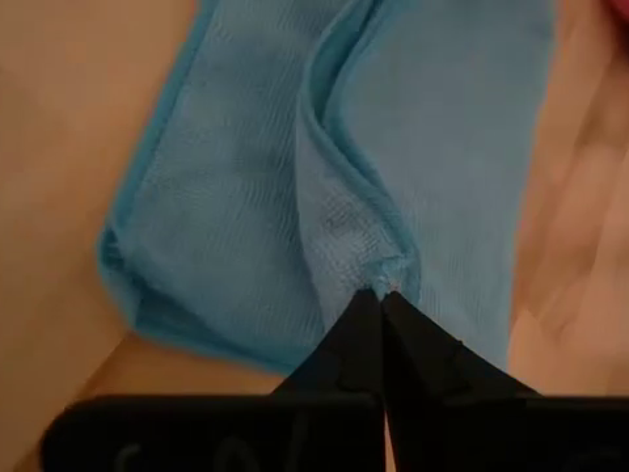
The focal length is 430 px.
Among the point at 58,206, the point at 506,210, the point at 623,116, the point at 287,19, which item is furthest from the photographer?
the point at 623,116

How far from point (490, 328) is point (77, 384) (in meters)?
0.162

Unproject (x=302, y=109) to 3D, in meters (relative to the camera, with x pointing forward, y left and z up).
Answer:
(0.152, 0.004, 0.045)

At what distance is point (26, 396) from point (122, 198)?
0.177 ft

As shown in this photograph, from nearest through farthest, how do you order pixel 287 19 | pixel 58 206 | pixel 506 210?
pixel 58 206, pixel 287 19, pixel 506 210

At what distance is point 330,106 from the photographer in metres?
0.161

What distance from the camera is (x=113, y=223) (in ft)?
0.392

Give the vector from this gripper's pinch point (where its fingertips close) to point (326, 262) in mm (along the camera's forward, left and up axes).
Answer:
(27, 13, 12)

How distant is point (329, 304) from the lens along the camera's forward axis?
0.439 ft

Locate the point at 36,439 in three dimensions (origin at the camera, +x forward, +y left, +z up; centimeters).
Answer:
(10.4, 6.6, -4.9)

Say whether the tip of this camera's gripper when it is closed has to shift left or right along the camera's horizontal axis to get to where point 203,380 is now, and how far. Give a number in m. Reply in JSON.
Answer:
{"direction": "left", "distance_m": 0.050}

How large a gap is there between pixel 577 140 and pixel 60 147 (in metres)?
0.271

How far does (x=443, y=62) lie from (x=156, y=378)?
0.181m

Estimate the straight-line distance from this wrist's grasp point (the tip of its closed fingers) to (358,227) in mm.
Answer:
35

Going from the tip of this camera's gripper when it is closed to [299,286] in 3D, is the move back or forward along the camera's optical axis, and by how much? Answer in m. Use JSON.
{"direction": "forward", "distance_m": 0.034}

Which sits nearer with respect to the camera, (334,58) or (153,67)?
(153,67)

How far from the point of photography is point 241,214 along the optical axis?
13.9cm

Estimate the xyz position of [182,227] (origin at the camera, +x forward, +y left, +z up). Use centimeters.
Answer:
(13.0, 3.9, 0.2)

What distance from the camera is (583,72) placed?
270 millimetres

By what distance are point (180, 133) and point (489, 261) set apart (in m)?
0.147

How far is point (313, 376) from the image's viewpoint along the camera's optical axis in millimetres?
63

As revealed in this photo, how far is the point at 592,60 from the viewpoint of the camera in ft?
0.914

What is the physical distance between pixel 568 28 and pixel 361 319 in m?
0.285

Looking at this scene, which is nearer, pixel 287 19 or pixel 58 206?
pixel 58 206

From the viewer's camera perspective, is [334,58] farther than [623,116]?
No

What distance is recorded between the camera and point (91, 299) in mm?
114

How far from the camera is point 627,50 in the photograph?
1.015 feet
